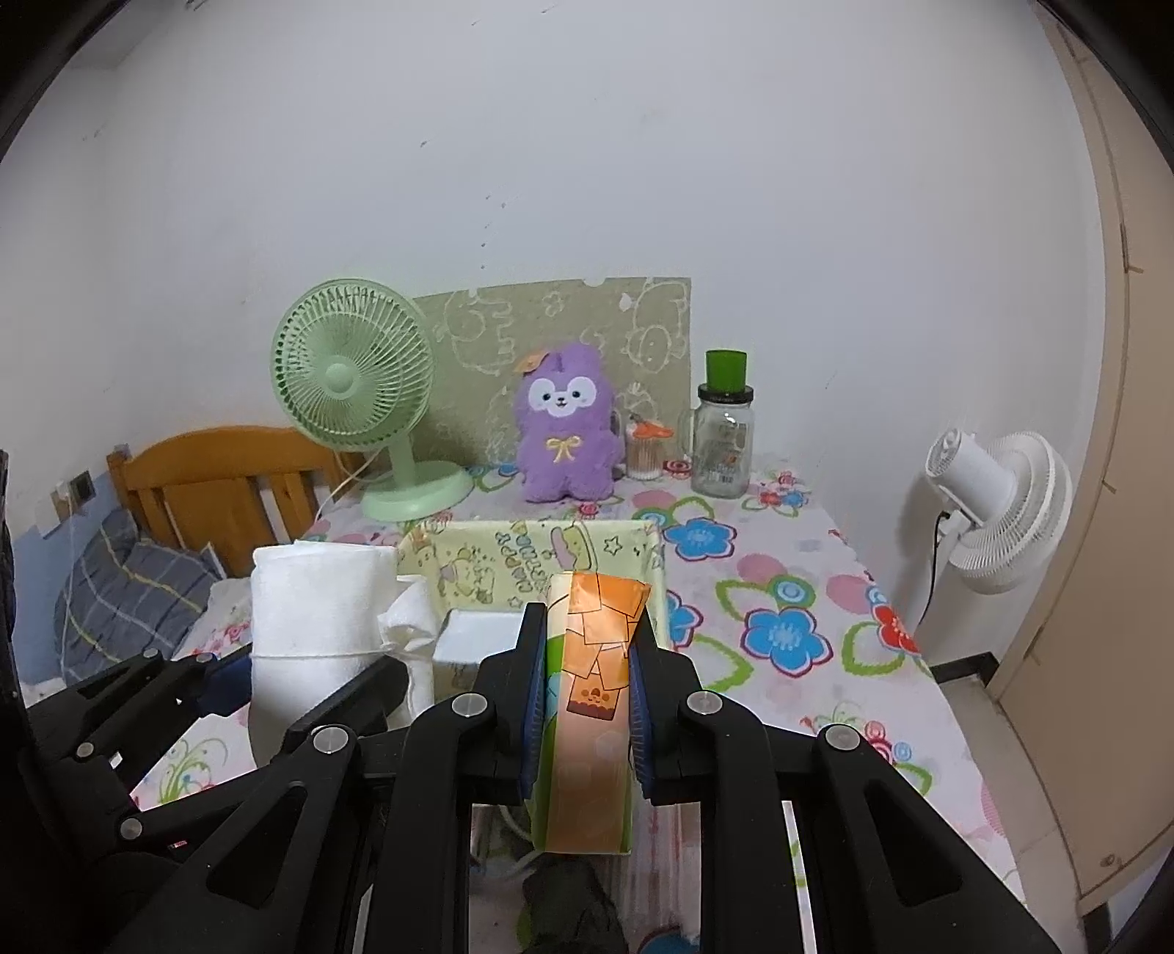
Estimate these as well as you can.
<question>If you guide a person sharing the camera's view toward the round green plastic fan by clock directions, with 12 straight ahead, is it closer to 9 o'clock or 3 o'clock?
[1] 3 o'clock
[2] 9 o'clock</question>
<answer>2</answer>
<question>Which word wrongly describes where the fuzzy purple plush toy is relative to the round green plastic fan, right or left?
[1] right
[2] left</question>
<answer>2</answer>
